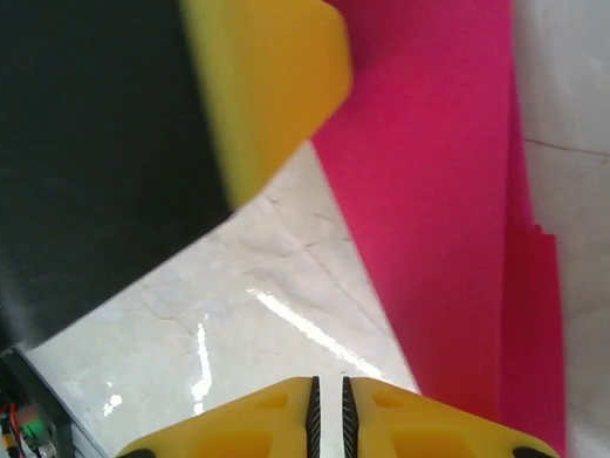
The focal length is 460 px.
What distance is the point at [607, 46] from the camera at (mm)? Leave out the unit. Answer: 66
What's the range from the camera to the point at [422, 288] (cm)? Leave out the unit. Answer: 10.0
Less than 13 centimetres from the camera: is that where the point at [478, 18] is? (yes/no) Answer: yes
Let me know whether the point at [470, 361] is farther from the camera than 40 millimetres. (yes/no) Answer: yes
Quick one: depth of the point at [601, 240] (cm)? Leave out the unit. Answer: 7.5
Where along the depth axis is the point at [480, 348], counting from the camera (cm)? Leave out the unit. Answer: 9.4
